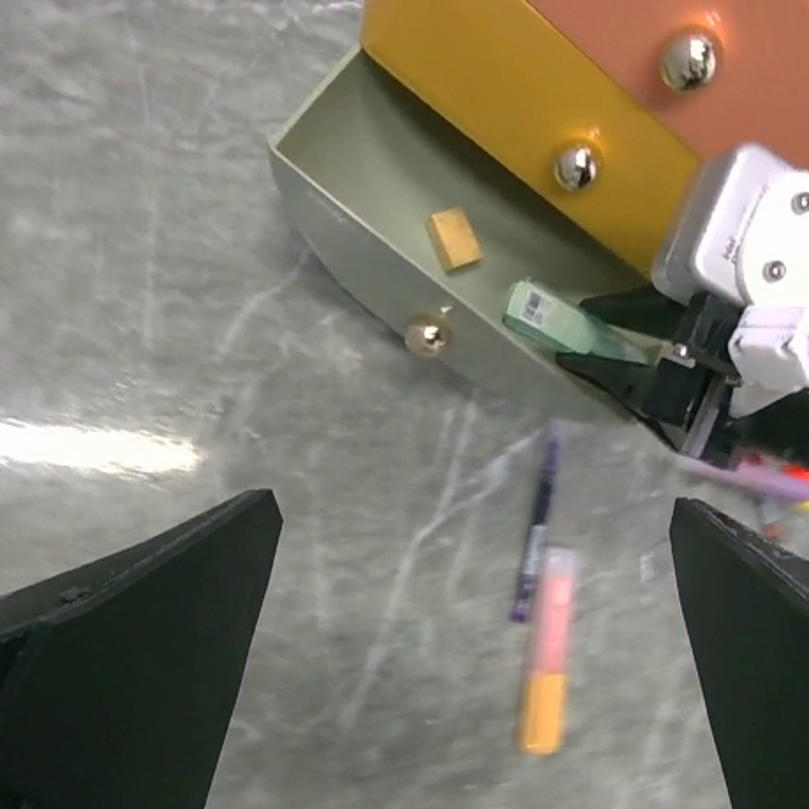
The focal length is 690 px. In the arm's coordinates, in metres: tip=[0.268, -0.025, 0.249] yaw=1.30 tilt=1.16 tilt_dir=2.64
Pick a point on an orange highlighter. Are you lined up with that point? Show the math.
Orange highlighter: pixel (547, 682)
Going straight down, the gripper lands at: (274, 550)
Gap right in the image ≈ 0.157 m
Gap up in the image ≈ -0.071 m
Image right, in the arm's axes = (cos(yaw), sin(yaw)) = (cos(1.30), sin(1.30)) = (0.267, 0.964)
Image up, in the arm's axes = (-sin(yaw), cos(yaw)) = (-0.964, 0.267)
Move = gap right * image right + gap up * image up = 0.157 * (0.267, 0.964) + (-0.071) * (-0.964, 0.267) = (0.110, 0.132) m
Target = tip + move = (0.268, -0.025) + (0.110, 0.132) = (0.378, 0.107) m
Distance to move = sqrt(0.110^2 + 0.132^2) = 0.172 m
Lined up (within 0.02 m)? 0.172 >= 0.02, so no
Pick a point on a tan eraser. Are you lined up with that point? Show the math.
Tan eraser: pixel (457, 247)
Going straight down, the gripper lands at: (274, 550)
Gap right in the image ≈ 0.079 m
Gap up in the image ≈ 0.171 m
Image right, in the arm's axes = (cos(yaw), sin(yaw)) = (cos(1.30), sin(1.30)) = (0.267, 0.964)
Image up, in the arm's axes = (-sin(yaw), cos(yaw)) = (-0.964, 0.267)
Move = gap right * image right + gap up * image up = 0.079 * (0.267, 0.964) + 0.171 * (-0.964, 0.267) = (-0.144, 0.122) m
Target = tip + move = (0.268, -0.025) + (-0.144, 0.122) = (0.124, 0.097) m
Distance to move = sqrt((-0.144)^2 + 0.122^2) = 0.189 m
Lined up (within 0.02 m)? 0.189 >= 0.02, so no
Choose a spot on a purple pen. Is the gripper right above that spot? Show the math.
Purple pen: pixel (547, 476)
Going straight down, the gripper lands at: (274, 550)
Gap right in the image ≈ 0.160 m
Gap up in the image ≈ 0.051 m
Image right, in the arm's axes = (cos(yaw), sin(yaw)) = (cos(1.30), sin(1.30)) = (0.267, 0.964)
Image up, in the arm's axes = (-sin(yaw), cos(yaw)) = (-0.964, 0.267)
Move = gap right * image right + gap up * image up = 0.160 * (0.267, 0.964) + 0.051 * (-0.964, 0.267) = (-0.006, 0.168) m
Target = tip + move = (0.268, -0.025) + (-0.006, 0.168) = (0.262, 0.143) m
Distance to move = sqrt((-0.006)^2 + 0.168^2) = 0.168 m
Lined up (within 0.02 m)? 0.168 >= 0.02, so no
